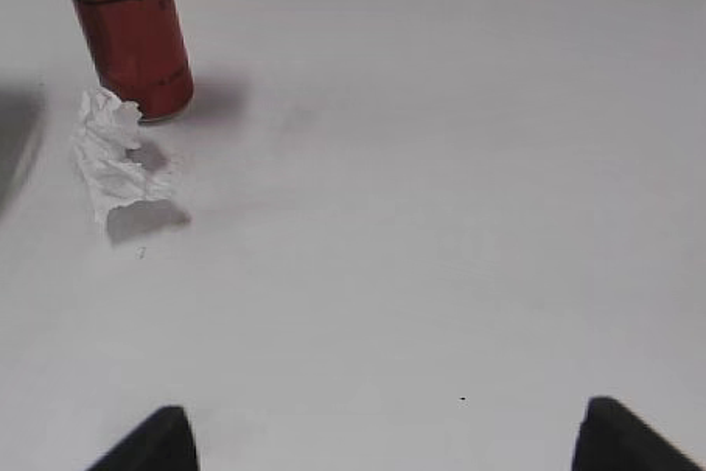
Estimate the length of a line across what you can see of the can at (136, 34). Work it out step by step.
True span ≈ 5.8 cm
Edges: (88, 46), (179, 24)
Span in the image = √((179 - 88)² + (46 - 24)²) = 94 px
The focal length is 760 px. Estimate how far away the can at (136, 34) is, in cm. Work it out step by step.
Depth = focal length × true span / span in the image = 760 × 5.8 / 94 = 46.9 cm
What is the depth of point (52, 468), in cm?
35.7
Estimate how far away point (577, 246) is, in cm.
44.4
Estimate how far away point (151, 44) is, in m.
0.488
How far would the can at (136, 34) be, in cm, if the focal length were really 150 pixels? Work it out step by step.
Depth = focal length × true span / span in the image = 150 × 5.8 / 94 = 9.3 cm
